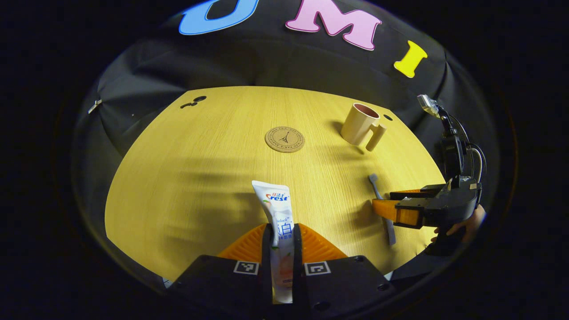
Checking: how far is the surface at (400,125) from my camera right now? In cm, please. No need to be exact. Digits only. 52
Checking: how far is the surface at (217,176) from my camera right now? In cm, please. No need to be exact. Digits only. 24
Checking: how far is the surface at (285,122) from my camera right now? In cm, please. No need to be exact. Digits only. 37
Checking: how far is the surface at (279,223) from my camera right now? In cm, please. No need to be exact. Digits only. 12
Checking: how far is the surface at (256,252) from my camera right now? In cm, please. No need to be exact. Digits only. 8
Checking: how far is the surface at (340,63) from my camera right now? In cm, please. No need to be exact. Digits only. 40
